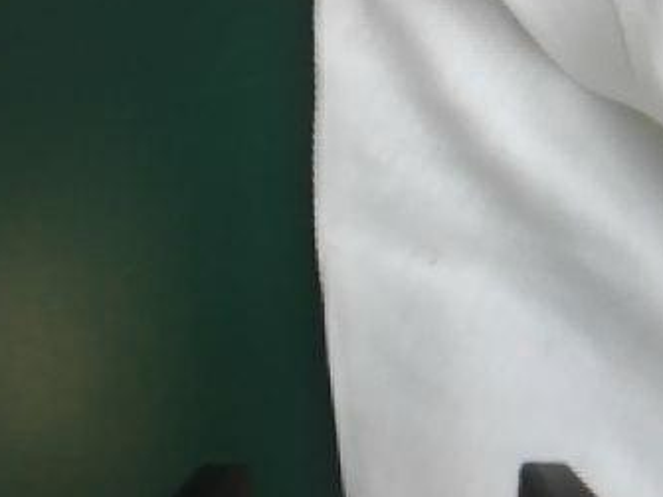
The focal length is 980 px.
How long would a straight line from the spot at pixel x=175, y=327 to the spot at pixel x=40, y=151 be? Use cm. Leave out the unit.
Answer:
4.7
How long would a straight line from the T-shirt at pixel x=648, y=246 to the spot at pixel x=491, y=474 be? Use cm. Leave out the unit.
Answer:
5.8
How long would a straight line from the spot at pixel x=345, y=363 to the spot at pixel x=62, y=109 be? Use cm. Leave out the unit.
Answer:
8.0
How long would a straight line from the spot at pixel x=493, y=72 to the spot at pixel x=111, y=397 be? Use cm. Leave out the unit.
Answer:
10.7
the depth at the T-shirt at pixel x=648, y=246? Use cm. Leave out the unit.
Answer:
20.2
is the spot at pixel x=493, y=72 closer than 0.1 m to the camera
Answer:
No
